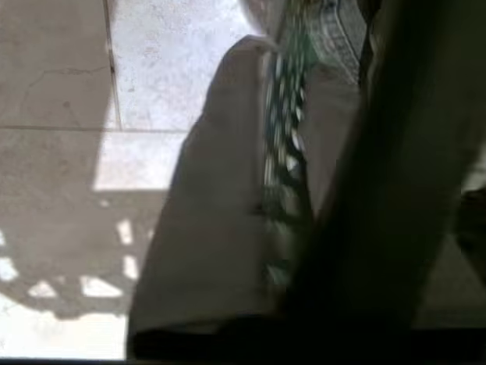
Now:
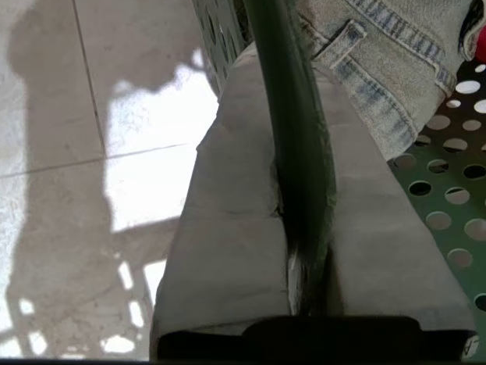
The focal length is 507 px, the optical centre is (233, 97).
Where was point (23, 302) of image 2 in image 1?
[1, 267]
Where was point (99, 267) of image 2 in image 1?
[95, 250]
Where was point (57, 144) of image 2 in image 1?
[53, 99]
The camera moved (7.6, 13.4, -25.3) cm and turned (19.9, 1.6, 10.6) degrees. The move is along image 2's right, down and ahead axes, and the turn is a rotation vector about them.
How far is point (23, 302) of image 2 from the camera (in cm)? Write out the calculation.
Same point in image 1: (1, 267)
Lens distortion: small
Corrected for the turn = (1, 267) rotated by (-19.9, -1.6, -10.6) degrees = (-10, 560)
Parallax in y = 560 - 302 = 258 px
Pixels from centre = 560 - 97 = 463 px
Depth = (focal length × move down - pixels from centre × move ahead) / parallax = (507 × 13.4 - 463 × (-25.3)) / 258 = (6793.8 - (-11713.9)) / 258 = 18507.7 / 258 = 71.7 cm
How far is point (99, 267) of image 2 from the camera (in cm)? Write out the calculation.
Same point in image 1: (95, 250)
Lens distortion: small
Corrected for the turn = (95, 250) rotated by (-19.9, -1.6, -10.6) degrees = (105, 508)
Parallax in y = 508 - 267 = 241 px
Pixels from centre = 508 - 97 = 411 px
Depth = (focal length × move down - pixels from centre × move ahead) / parallax = (507 × 13.4 - 411 × (-25.3)) / 241 = (6793.8 - (-10398.3)) / 241 = 17192.1 / 241 = 71.3 cm
